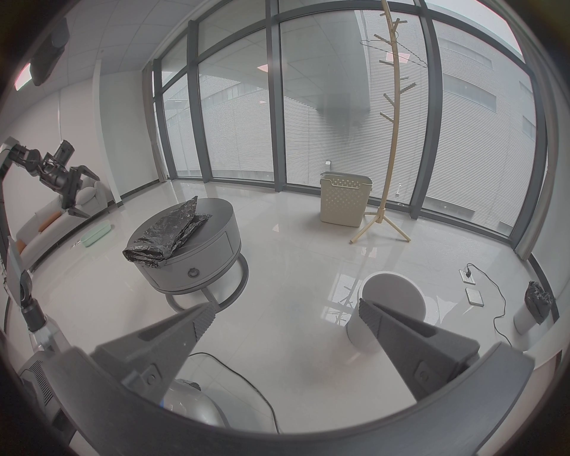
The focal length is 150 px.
i need the depth for the spot at pixel column 304, row 191
Roughly is fine.
around 172 centimeters
What depth would a depth sensor at the camera report for the spot at pixel column 263, row 229? Roughly is fine.
around 115 centimeters
Give me the depth of the spot at pixel column 254, row 112. Roughly is fine.
around 156 centimeters
How far apart are the spot at pixel column 234, row 195 and the spot at pixel column 254, row 112 in real space, point to point? Roughly is fine.
around 104 centimeters
What's the range from the camera to the spot at pixel column 398, row 104? Roughly is fine.
around 57 centimeters
